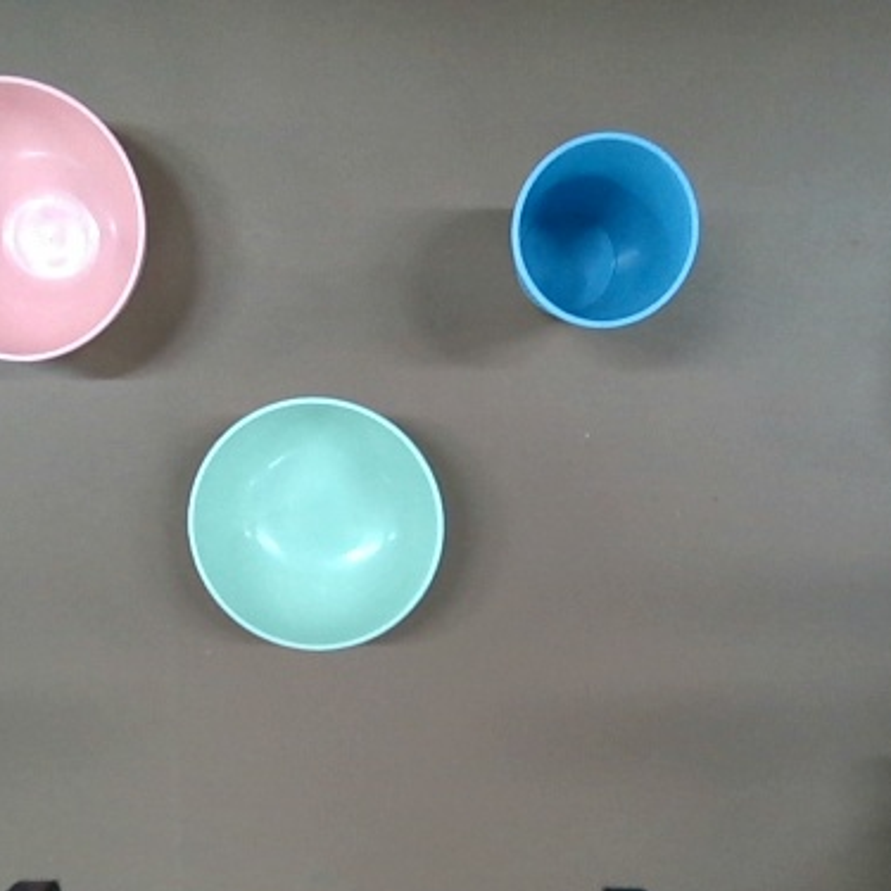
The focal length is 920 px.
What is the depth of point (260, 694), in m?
0.562
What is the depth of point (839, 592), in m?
0.544
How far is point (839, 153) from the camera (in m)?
0.496
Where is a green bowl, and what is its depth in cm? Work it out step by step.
Pixel: (317, 500)
Opposite edges: (188, 523), (443, 523)
Size in pixels = 443 − 188 = 255 px
Real size ≈ 13.6 cm
Distance = focal length × real size ÷ size in pixels = 920 × 13.6 ÷ 255 = 49.1 cm
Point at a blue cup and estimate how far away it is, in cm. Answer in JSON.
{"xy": [602, 219], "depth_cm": 48.2}
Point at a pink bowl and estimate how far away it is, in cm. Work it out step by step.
Pixel: (10, 215)
Opposite edges: (10, 77), (10, 359)
Size in pixels = 359 − 77 = 282 px
Real size ≈ 13.7 cm
Distance = focal length × real size ÷ size in pixels = 920 × 13.7 ÷ 282 = 44.7 cm
